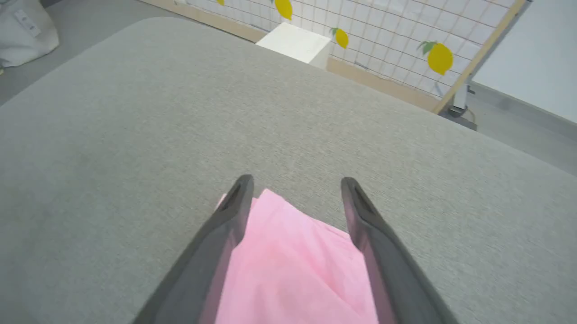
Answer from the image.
farthest of the spot at [180, 151] and the garment located at [293, 261]: the spot at [180, 151]
the spot at [219, 155] distance to camera: 0.282 metres
closer one (the spot at [323, 309], the spot at [185, 238]): the spot at [323, 309]
measured distance the spot at [180, 151] to the garment located at [293, 261]: 0.196 metres
